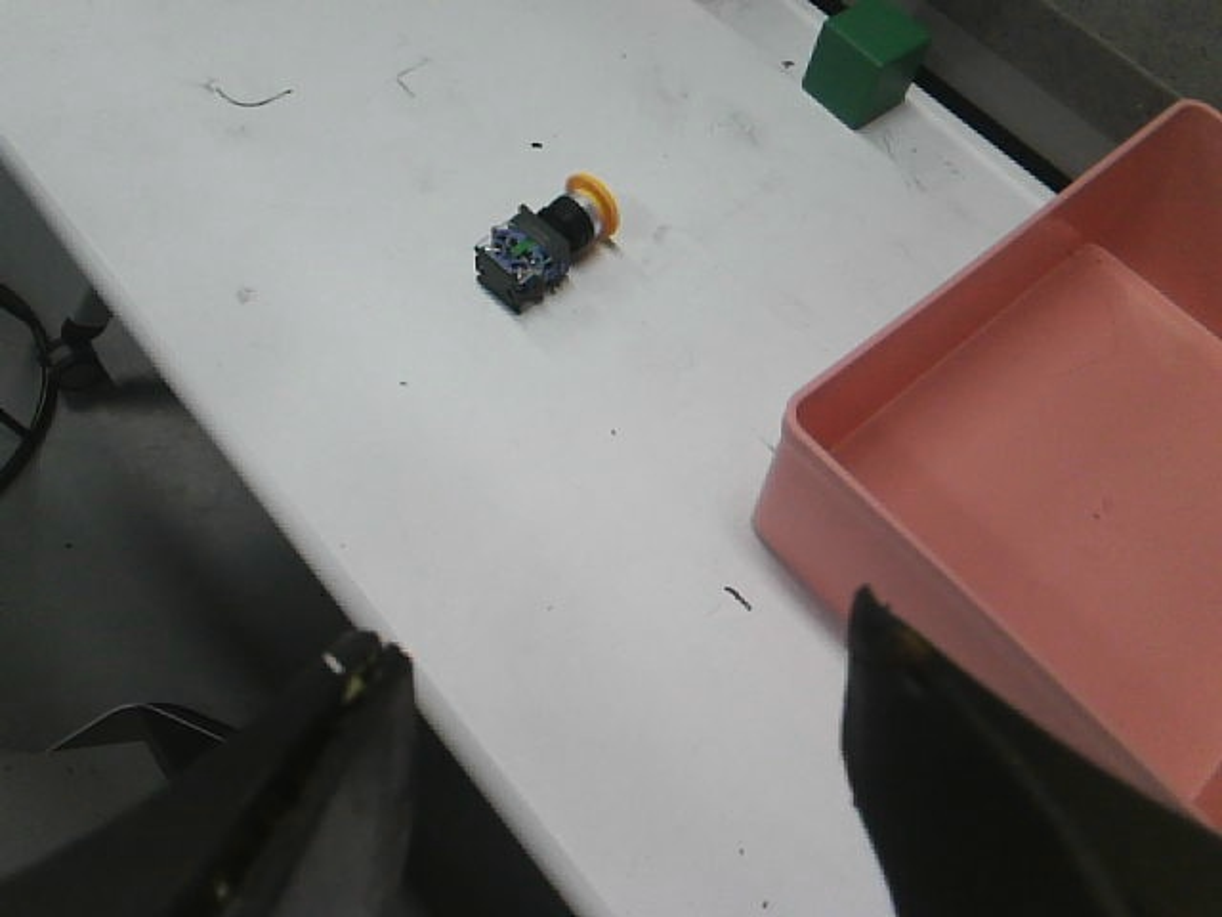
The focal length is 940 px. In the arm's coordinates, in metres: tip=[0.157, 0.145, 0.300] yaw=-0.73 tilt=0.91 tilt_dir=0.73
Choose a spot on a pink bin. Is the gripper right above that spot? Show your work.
Pink bin: pixel (1007, 463)
Going straight down, the gripper lands at: (529, 910)
Offset right in the image: about 0.233 m
Offset up in the image: about 0.199 m
Image right, in the arm's axes = (cos(yaw), sin(yaw)) = (cos(-0.73), sin(-0.73)) = (0.745, -0.667)
Image up, in the arm's axes = (-sin(yaw), cos(yaw)) = (0.667, 0.745)
Move = offset right * image right + offset up * image up = 0.233 * (0.745, -0.667) + 0.199 * (0.667, 0.745) = (0.306, -0.007) m
New position = tip + move = (0.157, 0.145) + (0.306, -0.007) = (0.463, 0.138) m
Distance to move = sqrt(0.306^2 + (-0.007)^2) = 0.306 m
Lined up (within 0.02 m)? 0.306 >= 0.02, so no
